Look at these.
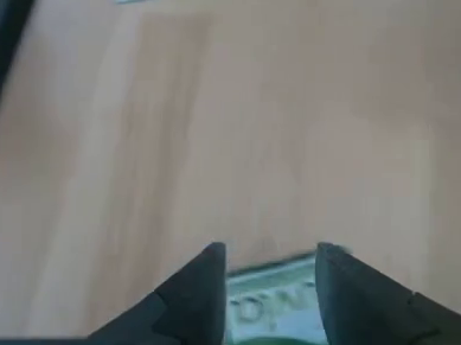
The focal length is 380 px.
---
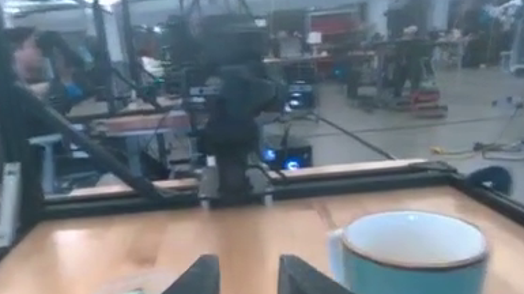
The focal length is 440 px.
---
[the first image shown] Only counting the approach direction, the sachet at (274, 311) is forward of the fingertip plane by 1.1cm.
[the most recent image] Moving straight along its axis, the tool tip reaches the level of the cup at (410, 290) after 13.8cm.
